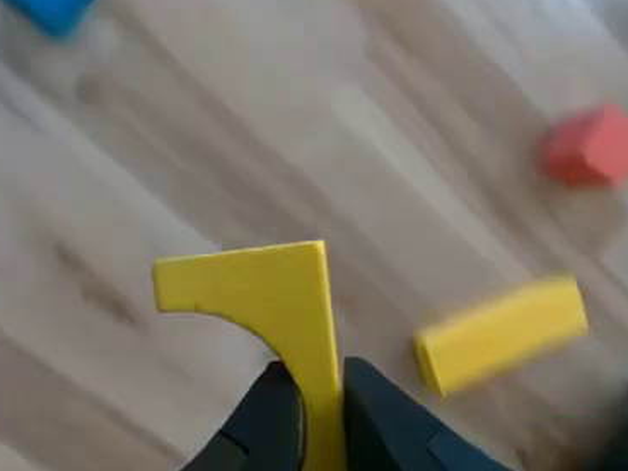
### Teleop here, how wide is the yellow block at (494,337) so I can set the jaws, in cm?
3.4 cm

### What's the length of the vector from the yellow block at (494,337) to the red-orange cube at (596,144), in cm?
10.3 cm

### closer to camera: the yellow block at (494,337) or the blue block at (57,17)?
The blue block

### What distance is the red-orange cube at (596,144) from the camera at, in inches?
10.3 in

